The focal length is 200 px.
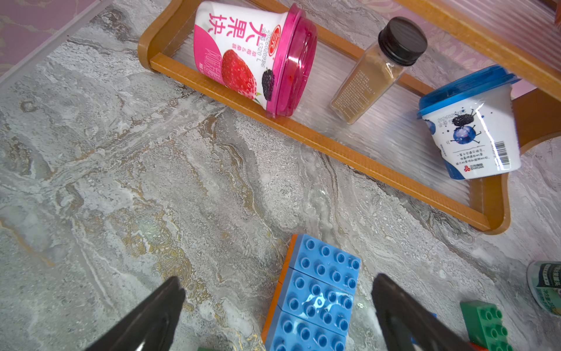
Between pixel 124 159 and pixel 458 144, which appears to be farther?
pixel 458 144

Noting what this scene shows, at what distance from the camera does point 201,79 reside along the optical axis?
22.4 cm

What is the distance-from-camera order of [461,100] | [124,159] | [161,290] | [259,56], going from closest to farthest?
[161,290], [259,56], [124,159], [461,100]

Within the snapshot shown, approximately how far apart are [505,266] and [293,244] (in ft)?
1.06

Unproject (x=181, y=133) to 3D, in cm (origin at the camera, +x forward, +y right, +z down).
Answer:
(22.9, -11.2, -4.3)

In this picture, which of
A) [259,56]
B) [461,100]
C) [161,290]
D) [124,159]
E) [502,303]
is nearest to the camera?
[161,290]

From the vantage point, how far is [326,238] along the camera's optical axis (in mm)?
233

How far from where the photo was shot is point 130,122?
21.9 centimetres

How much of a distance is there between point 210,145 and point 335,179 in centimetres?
16.3

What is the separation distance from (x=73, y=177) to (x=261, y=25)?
0.23 m

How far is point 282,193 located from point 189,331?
152 millimetres

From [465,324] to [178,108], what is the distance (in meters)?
0.43

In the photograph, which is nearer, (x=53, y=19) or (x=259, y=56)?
(x=259, y=56)

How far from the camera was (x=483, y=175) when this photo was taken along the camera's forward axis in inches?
9.50

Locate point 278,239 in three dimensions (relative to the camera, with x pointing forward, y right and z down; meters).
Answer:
(0.220, 0.000, 0.070)

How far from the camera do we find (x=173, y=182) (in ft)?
0.69

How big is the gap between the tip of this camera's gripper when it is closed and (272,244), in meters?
0.12

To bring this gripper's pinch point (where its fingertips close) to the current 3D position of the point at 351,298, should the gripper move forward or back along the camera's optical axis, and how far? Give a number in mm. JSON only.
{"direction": "forward", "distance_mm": 87}

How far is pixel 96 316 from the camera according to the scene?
0.548 feet

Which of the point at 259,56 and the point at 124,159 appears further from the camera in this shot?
the point at 124,159

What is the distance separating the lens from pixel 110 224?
188 millimetres

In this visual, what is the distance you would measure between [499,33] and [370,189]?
174 millimetres

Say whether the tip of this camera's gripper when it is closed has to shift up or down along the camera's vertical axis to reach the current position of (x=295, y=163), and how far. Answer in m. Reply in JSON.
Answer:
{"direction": "up", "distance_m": 0.061}

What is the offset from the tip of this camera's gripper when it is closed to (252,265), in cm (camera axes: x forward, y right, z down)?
(11.1, -2.7, 4.1)

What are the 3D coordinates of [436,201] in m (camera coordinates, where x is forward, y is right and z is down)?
(0.253, 0.204, 0.035)

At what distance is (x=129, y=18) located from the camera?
25.7 cm

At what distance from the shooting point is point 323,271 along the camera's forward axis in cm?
18.2
